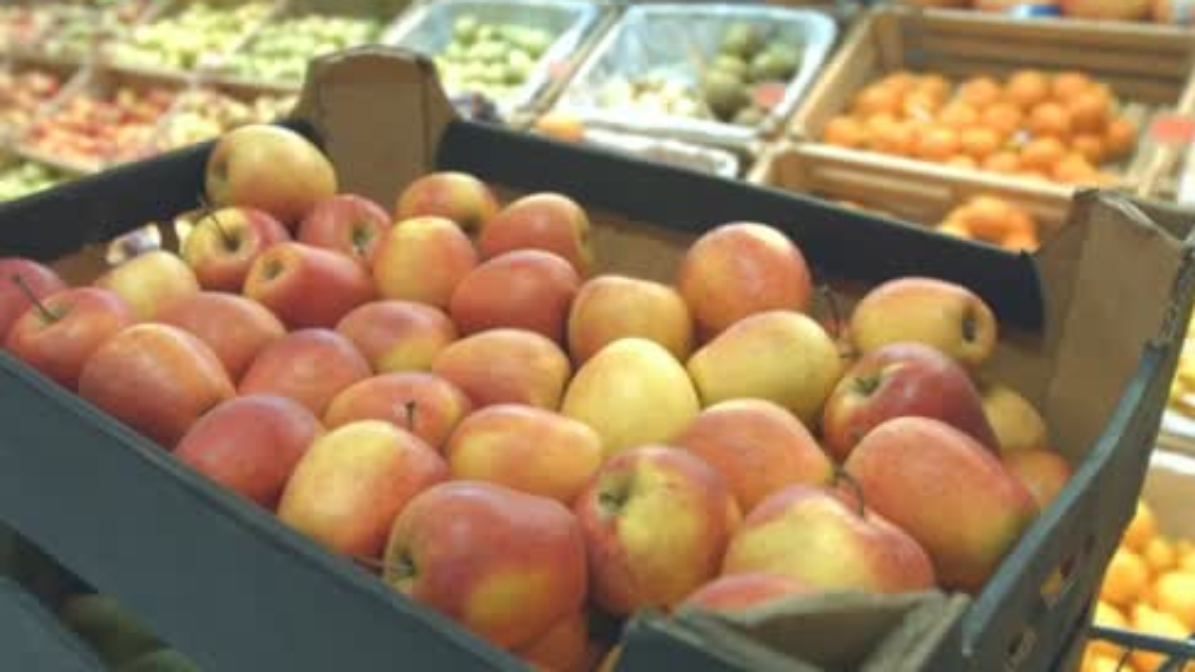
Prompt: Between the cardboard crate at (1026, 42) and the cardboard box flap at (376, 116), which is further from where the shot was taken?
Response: cardboard crate

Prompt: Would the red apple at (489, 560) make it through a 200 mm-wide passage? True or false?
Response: true

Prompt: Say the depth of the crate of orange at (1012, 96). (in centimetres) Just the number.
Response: 152.1

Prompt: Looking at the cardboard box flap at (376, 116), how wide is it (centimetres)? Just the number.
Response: 9.5

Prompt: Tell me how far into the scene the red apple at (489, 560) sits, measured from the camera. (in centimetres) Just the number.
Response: 61.1

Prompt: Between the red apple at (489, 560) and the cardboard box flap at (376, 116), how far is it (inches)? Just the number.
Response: 16.7

